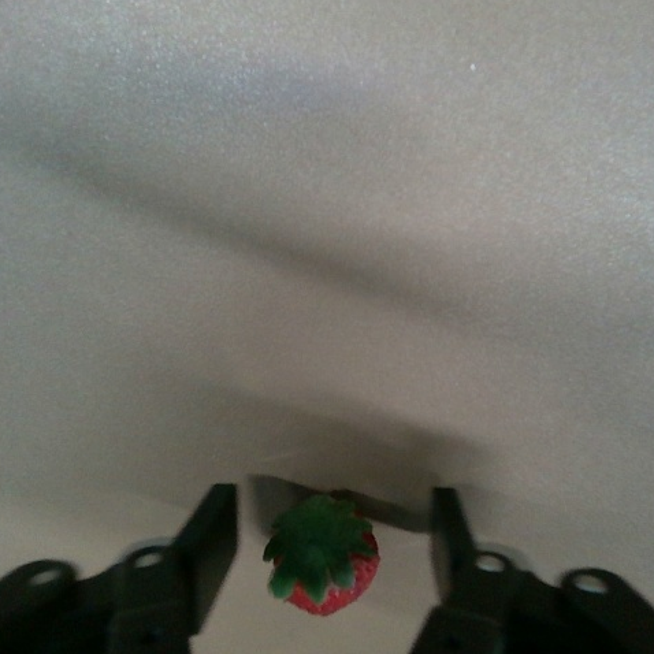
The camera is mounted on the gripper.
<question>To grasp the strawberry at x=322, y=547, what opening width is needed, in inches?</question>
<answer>Approximately 1.2 in.</answer>
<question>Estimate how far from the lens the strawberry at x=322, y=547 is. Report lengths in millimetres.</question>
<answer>Depth: 142 mm.</answer>
